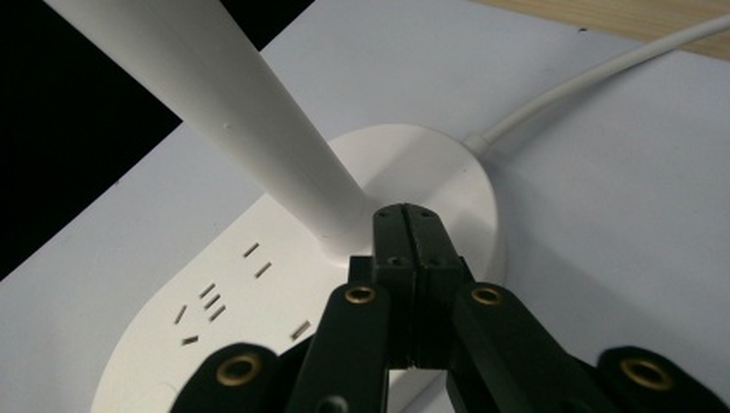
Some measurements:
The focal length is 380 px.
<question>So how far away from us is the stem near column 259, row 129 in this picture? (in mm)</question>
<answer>85 mm.</answer>
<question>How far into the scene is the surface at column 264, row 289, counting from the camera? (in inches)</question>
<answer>5.6 in.</answer>
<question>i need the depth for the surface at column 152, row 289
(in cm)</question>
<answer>21.4 cm.</answer>
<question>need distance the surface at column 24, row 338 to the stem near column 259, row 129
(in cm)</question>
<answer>27.0 cm.</answer>
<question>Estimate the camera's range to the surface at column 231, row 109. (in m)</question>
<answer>0.079 m.</answer>
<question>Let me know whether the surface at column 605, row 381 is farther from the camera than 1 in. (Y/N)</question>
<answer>Y.</answer>
